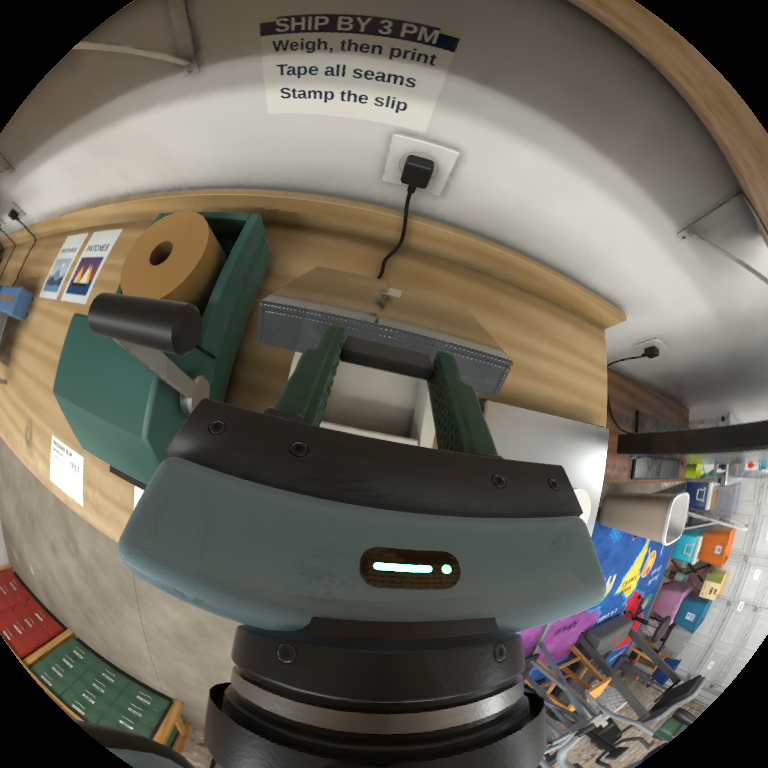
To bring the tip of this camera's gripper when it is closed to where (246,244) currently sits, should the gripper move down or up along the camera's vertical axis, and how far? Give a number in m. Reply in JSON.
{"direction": "up", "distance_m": 0.157}

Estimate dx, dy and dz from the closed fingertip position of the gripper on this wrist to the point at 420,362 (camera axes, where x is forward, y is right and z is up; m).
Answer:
(-0.006, 0.017, -0.005)

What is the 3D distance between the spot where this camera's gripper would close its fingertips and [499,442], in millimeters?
267

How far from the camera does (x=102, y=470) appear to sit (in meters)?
0.283

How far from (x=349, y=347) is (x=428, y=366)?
0.042m

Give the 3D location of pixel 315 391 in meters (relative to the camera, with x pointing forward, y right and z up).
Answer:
(0.096, -0.024, -0.003)

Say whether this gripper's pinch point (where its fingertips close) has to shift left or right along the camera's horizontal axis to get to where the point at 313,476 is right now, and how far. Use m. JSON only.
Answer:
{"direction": "left", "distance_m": 0.017}

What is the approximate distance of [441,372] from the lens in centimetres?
13.5

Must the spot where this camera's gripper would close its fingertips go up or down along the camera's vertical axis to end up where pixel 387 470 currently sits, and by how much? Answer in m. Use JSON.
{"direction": "down", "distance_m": 0.036}

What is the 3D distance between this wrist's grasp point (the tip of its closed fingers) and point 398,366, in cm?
1.5

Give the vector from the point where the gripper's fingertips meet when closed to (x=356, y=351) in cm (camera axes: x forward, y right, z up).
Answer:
(-1.4, -1.6, 0.0)

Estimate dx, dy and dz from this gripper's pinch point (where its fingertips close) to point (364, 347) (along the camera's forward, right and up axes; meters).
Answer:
(-0.008, -0.012, 0.003)

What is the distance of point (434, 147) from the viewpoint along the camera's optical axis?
9.47 inches

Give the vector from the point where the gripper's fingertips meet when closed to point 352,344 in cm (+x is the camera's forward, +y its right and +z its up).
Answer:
(-0.8, -1.9, 0.4)

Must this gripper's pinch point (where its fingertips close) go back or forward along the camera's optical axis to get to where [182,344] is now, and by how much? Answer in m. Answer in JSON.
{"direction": "back", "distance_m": 0.047}

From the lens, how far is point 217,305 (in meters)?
0.263

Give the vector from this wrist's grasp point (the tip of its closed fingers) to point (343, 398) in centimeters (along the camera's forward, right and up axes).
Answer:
(16.4, -4.9, -3.3)

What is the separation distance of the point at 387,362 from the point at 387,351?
1.0 cm

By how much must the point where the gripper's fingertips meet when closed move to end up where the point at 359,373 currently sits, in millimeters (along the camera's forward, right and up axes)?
(171, -31, -4)
